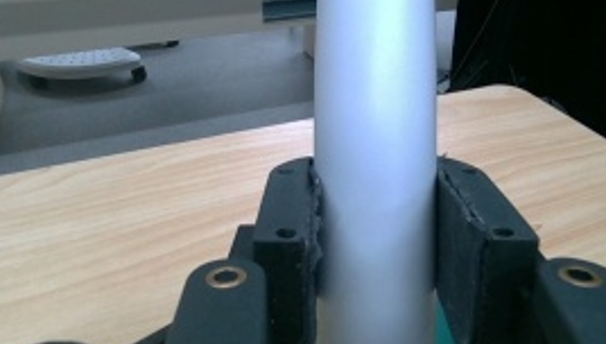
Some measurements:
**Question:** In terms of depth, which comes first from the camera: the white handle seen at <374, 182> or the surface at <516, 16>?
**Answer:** white handle seen at <374, 182>

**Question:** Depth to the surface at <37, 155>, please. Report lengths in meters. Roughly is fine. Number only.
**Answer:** 1.47

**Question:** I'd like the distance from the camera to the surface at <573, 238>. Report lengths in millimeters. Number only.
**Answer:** 304

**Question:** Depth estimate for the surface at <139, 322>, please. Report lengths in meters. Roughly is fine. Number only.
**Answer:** 0.25

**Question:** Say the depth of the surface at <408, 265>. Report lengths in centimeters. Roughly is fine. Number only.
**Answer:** 9

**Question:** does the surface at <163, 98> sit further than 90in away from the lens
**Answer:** no

